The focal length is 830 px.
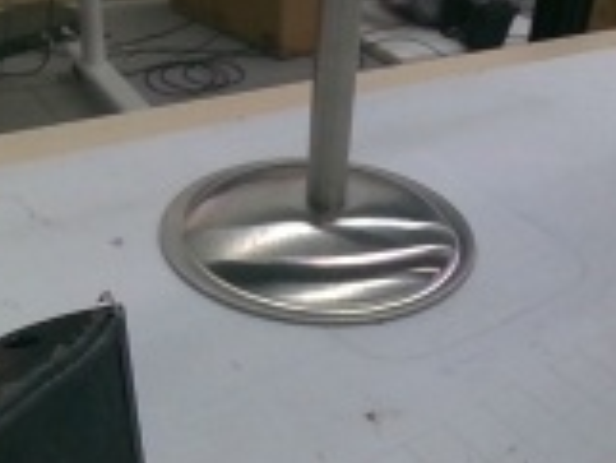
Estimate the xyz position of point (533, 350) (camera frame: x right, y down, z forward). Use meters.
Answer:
(0.096, 0.050, 0.340)

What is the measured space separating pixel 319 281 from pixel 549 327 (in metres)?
0.10

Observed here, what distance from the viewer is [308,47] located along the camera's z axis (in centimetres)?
234.4

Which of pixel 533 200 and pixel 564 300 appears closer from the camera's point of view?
pixel 564 300

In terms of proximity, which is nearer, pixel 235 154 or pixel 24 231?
pixel 24 231

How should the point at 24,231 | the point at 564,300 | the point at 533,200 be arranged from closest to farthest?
the point at 564,300, the point at 24,231, the point at 533,200

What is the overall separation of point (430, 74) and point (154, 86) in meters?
1.60

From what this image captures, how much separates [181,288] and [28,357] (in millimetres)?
293

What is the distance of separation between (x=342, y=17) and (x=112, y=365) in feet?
0.96

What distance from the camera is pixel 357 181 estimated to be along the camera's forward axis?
1.469 feet

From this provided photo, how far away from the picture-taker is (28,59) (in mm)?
2236

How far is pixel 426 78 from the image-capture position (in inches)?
23.99

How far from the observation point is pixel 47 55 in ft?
7.45

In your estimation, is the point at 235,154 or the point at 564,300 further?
the point at 235,154

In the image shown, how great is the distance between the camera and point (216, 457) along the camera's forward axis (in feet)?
0.93

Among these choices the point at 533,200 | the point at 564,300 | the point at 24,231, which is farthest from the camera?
the point at 533,200

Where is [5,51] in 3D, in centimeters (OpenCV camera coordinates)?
(-71.5, -43.0, 220.3)

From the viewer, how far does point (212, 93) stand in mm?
2106

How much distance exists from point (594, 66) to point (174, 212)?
407 mm

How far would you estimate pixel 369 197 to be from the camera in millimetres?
434

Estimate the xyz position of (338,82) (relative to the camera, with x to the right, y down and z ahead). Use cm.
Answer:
(1.5, -6.5, 37.3)

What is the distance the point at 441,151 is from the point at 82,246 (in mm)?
219

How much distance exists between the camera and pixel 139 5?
8.685ft
